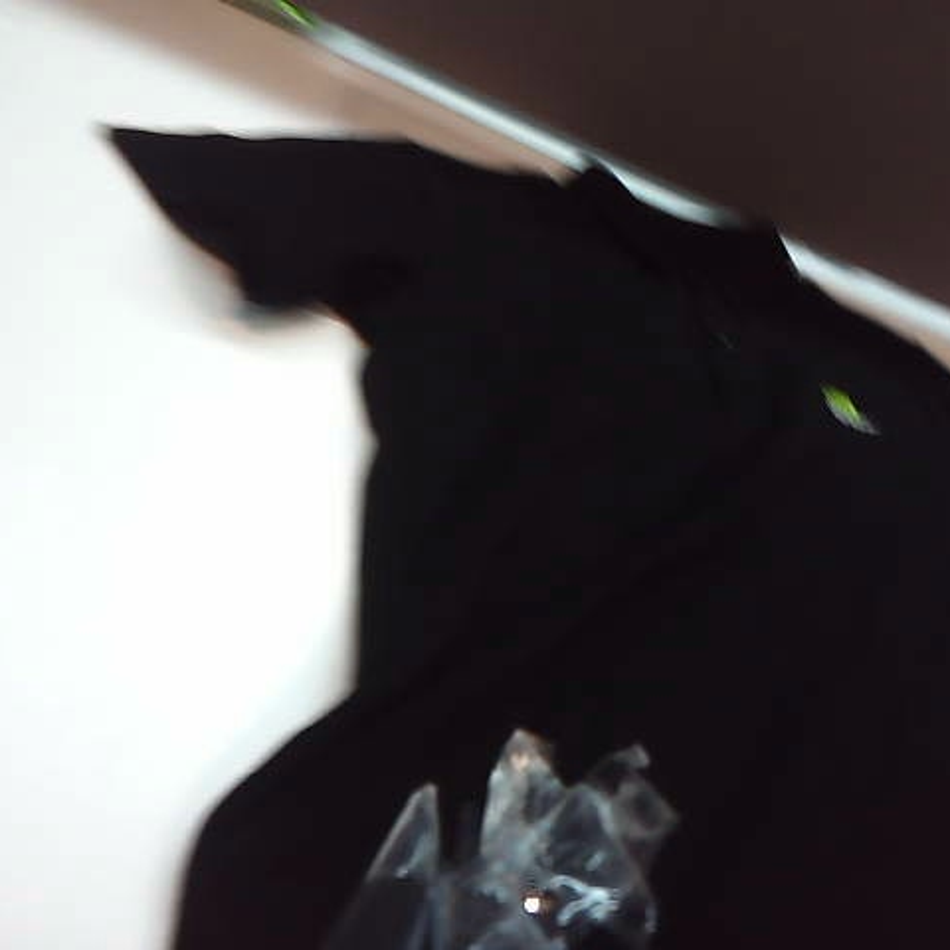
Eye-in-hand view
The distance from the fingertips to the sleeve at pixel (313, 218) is 41 cm.
